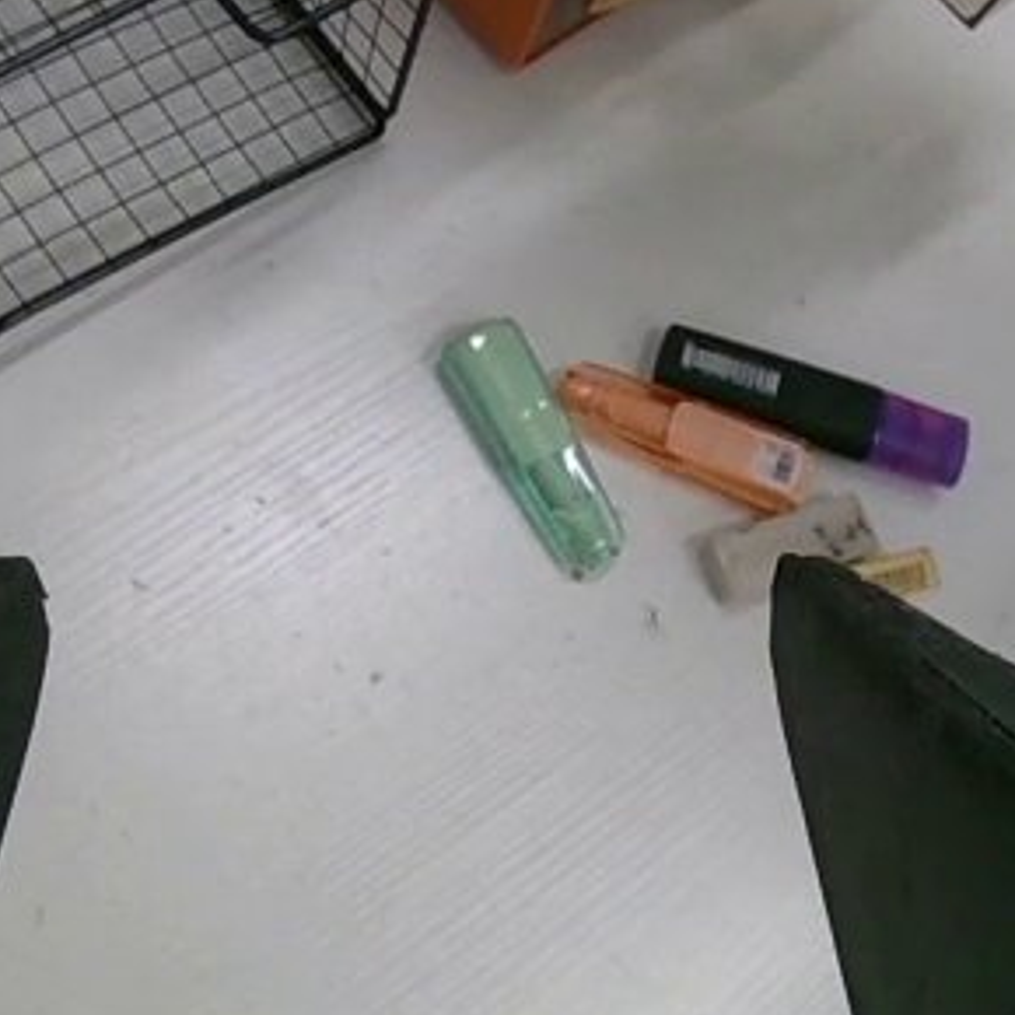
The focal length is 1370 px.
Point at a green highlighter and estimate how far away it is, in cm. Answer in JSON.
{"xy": [491, 372], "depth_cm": 42.5}
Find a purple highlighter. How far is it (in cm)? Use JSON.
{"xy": [834, 414], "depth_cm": 43.9}
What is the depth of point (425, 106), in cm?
46.9
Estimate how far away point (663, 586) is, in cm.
42.7
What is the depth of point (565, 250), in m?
0.461
